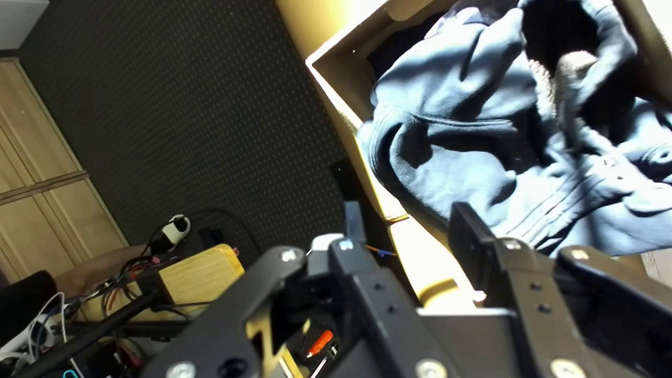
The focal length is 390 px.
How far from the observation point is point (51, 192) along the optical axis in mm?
1928

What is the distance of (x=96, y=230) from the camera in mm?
2033

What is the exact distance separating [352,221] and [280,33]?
1.239m

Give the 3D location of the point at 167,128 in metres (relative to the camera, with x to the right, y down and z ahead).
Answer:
(-0.725, -0.260, 1.636)

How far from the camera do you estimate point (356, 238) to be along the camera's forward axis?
134mm

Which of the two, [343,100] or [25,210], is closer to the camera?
[343,100]

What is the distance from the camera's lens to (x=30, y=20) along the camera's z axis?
1.760 m

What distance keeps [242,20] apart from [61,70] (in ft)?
3.610

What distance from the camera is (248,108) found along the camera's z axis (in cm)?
141.4

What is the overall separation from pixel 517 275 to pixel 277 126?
1.328m

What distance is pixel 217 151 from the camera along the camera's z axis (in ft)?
5.105

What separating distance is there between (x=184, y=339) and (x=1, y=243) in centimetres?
224.3

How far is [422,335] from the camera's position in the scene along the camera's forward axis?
0.255 ft

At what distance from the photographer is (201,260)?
71.0cm

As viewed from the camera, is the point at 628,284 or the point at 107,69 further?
the point at 107,69

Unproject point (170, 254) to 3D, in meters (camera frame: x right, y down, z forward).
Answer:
(-0.791, 0.303, 1.819)

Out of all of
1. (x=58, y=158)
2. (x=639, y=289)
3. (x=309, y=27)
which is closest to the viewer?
(x=639, y=289)

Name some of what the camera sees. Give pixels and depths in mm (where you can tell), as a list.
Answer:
- cloth (462, 151)
- box wall (346, 81): 542 mm
